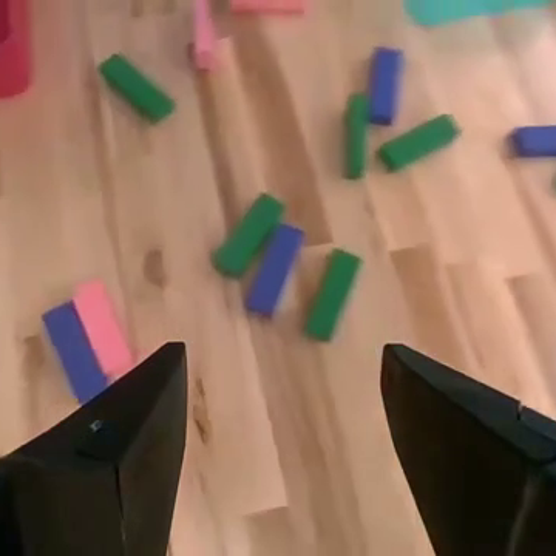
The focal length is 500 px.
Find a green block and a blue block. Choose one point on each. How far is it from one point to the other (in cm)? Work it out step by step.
Green block: at (130, 84), depth ~ 45.9 cm
Blue block: at (289, 237), depth ~ 41.5 cm
Offset in the image plane ~ 20.3 cm
Depth offset = 45.9 - 41.5 = 4.4 cm
Total distance = sqrt(offset in the image plane**2 + depth offset**2) = sqrt(20.3**2 + 4.4**2) = 20.8 cm
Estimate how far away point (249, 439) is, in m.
0.379
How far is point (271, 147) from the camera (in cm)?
45.5
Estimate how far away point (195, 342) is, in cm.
39.9
